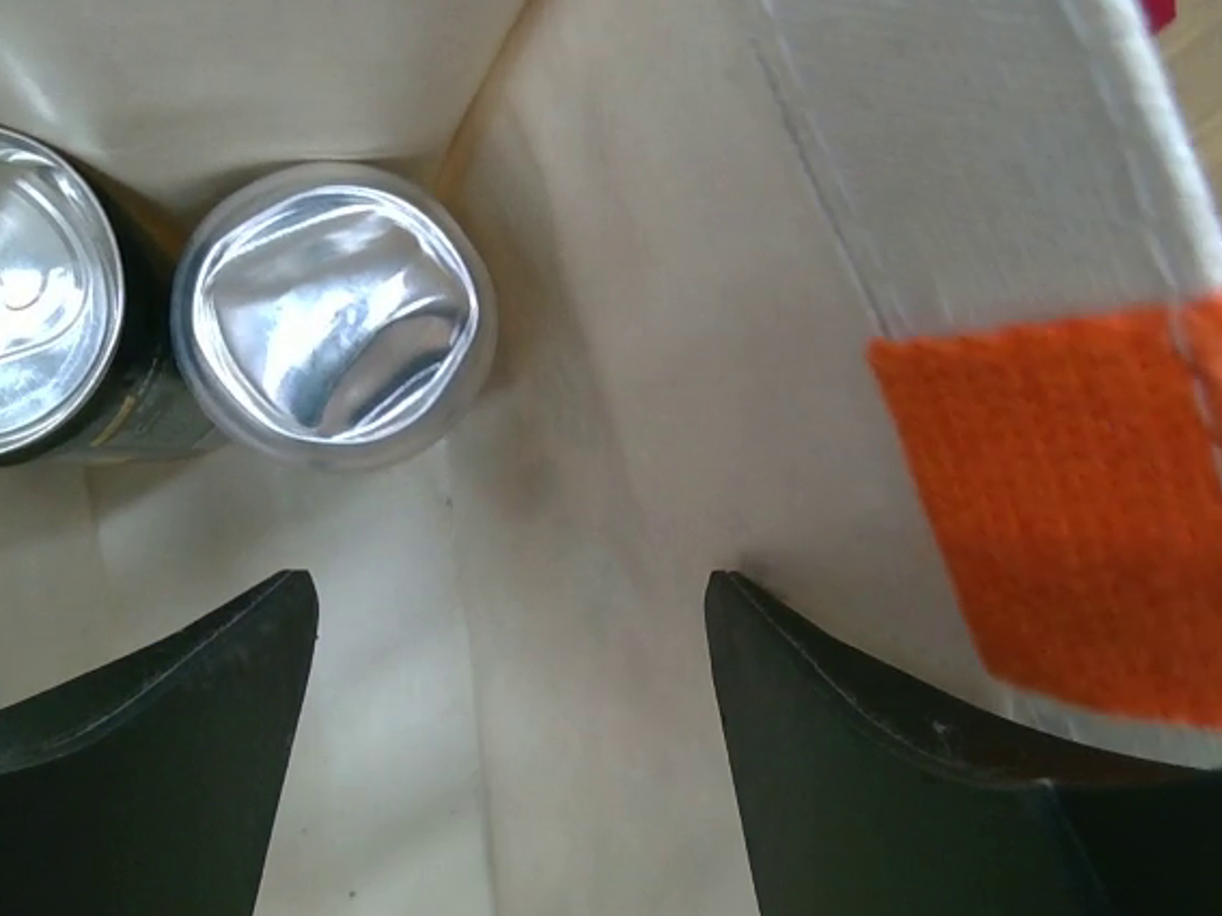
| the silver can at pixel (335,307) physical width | 0.055 m |
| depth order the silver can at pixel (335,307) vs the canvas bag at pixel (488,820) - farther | the canvas bag |
